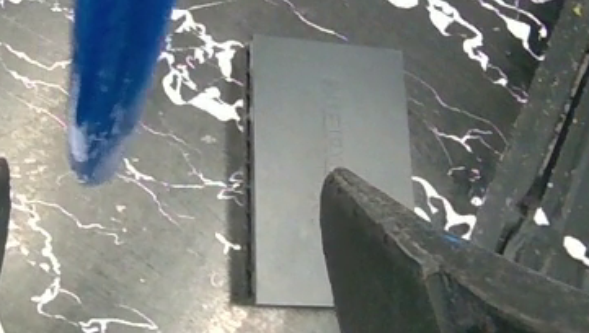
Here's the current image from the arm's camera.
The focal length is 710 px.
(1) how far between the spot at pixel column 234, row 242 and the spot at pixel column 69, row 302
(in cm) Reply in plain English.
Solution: Best guess: 10.0 centimeters.
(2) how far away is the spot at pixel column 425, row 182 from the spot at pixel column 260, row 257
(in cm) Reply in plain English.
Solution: Just about 13.3 centimeters.
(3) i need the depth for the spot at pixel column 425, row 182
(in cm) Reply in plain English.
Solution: The spot at pixel column 425, row 182 sits about 47.5 centimeters away.
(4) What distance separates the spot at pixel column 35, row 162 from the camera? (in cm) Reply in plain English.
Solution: Its depth is about 38.7 centimeters.
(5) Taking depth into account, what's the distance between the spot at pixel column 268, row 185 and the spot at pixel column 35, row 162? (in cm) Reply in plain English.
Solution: Around 13.4 centimeters.
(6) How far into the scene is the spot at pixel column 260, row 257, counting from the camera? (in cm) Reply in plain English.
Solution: It's about 39.9 centimeters away.
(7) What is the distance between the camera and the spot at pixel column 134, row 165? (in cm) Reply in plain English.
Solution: About 40.8 centimeters from the camera.
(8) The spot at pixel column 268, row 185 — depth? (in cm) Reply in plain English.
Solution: Around 41.0 centimeters.
